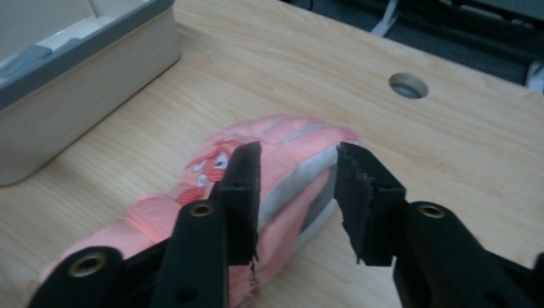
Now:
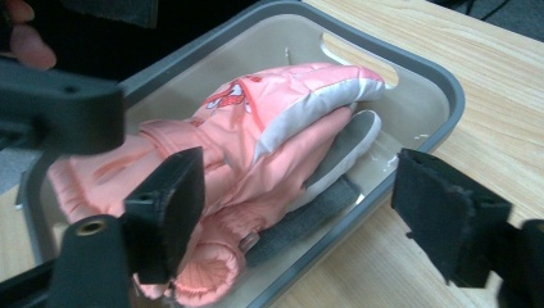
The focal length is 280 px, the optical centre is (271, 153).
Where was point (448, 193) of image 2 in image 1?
on the gripper
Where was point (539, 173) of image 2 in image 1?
[250, 51]
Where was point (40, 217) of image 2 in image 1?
out of view
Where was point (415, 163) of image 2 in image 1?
on the gripper
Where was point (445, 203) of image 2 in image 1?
on the gripper
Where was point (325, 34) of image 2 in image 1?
out of view
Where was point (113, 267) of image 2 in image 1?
on the gripper
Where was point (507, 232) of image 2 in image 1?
on the gripper
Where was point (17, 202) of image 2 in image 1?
out of view
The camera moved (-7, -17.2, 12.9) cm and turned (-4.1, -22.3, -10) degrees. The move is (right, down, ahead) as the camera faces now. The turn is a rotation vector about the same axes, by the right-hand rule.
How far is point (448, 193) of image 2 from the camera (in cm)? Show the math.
Same point in image 1: it moves with the camera, so can't triangulate
Estimated depth ~ 7.2 cm
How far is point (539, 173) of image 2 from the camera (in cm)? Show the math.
Same point in image 1: (250, 51)
Lens distortion: small
Without the rotation = (250, 51) rotated by (4.1, 22.3, 10) degrees = (385, 28)
Disparity in x = 385 - 539 = -154 px
Pixels from centre = 385 - 271 = 114 px
Depth = (focal length * move right - pixels from centre * move ahead) / disparity = (280 * (-7) - 114 * 12.9) / (-154) = (-1960 - 1470.6) / (-154) = -3430.6 / (-154) = 22.3 cm
